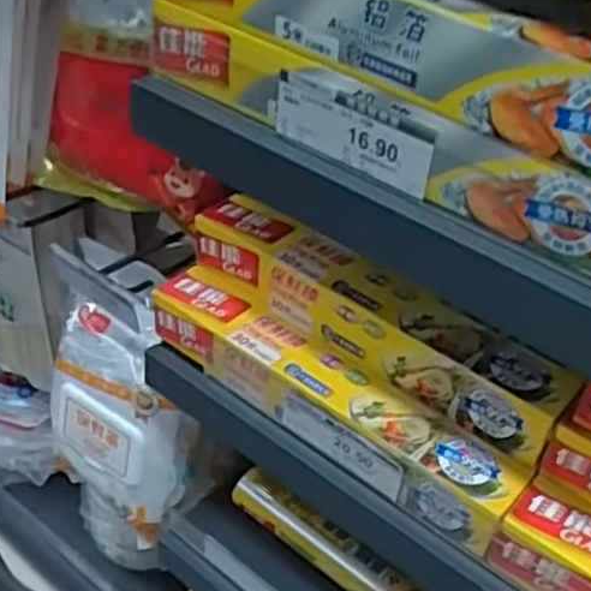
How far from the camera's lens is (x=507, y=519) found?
1.580 feet

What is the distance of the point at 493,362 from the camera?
1.705 feet

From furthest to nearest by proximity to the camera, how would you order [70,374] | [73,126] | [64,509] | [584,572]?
[64,509] > [70,374] > [73,126] > [584,572]

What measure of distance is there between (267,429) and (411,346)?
128mm

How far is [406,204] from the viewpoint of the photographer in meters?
0.41

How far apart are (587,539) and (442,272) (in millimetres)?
190

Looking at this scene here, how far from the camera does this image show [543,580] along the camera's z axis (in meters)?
0.48

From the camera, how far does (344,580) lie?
74.4cm

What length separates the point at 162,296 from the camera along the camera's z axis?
0.62 m

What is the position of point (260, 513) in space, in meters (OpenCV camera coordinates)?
(-0.035, 0.218, 0.793)

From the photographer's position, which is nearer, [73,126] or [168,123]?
[168,123]

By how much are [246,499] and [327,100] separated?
47.9 cm

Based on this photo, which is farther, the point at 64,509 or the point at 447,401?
the point at 64,509

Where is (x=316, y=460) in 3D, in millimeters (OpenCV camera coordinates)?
(15, 118, 568)

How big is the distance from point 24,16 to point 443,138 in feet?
1.47

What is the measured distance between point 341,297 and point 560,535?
0.702 feet

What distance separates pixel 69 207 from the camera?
0.81 metres

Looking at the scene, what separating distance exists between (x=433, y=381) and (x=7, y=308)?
0.63 metres

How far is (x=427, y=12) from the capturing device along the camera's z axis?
0.38m

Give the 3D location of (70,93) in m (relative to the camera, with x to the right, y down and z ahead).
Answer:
(-0.192, -0.172, 0.701)

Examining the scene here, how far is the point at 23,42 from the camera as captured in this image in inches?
27.60

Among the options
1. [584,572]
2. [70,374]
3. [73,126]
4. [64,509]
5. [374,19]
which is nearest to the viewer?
[374,19]

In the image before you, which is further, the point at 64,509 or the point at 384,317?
the point at 64,509
